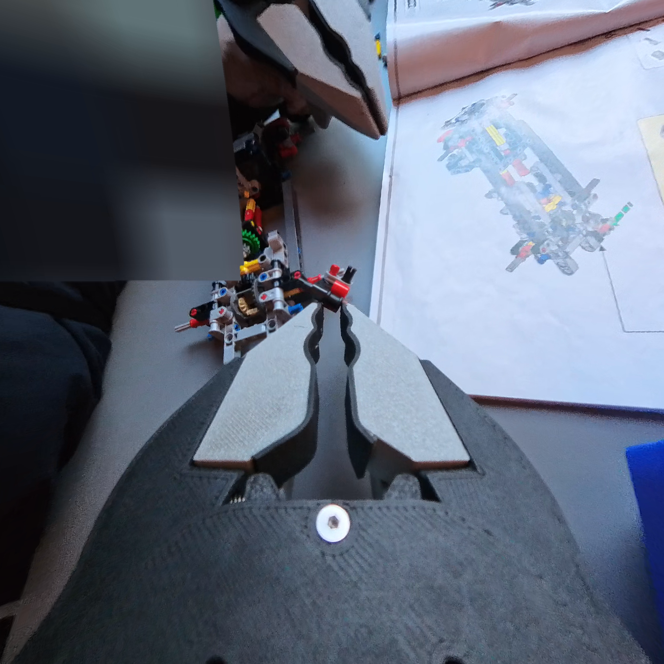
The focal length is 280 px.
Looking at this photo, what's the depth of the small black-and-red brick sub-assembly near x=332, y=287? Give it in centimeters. About 14.2 cm from the camera.
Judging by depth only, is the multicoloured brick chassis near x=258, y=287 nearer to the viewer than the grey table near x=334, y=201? Yes.
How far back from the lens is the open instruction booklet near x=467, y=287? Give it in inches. I'd estimate 6.2 in.
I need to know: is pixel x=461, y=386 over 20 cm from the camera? No.
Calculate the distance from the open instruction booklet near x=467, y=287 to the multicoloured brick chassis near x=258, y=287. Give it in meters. Somewhere around 0.128 m.
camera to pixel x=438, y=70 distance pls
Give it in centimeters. I'd say 22.4 cm.
